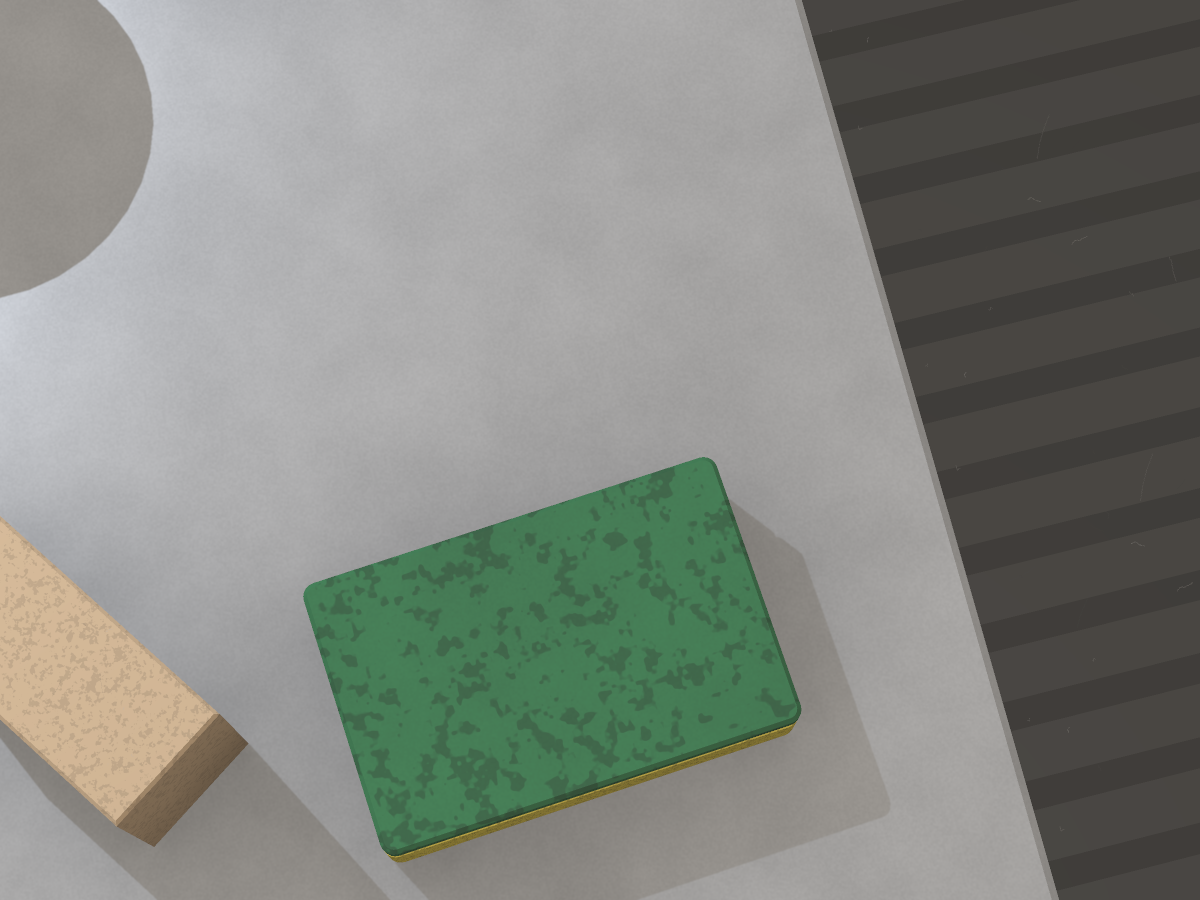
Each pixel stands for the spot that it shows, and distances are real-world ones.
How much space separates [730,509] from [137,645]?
135mm

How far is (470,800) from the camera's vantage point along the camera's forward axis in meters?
0.60

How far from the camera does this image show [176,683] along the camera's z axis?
0.58 m

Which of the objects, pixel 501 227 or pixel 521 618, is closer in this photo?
pixel 521 618

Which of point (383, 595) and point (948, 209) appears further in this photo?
point (948, 209)

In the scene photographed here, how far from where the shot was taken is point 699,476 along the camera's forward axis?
2.019 feet

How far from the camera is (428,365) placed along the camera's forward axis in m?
0.65

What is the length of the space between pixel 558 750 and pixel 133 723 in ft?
0.31

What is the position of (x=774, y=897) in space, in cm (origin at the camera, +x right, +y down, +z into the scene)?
(3.9, 10.1, 61.9)

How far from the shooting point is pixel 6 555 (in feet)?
1.91

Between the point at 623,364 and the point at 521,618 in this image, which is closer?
the point at 521,618

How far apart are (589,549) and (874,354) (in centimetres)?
8.9

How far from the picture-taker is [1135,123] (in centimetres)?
155.0

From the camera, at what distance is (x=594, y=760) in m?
0.60

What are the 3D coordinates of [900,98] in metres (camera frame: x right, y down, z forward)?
(0.171, -0.199, 1.553)

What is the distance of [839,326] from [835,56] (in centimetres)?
93.3

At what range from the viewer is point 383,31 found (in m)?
0.67
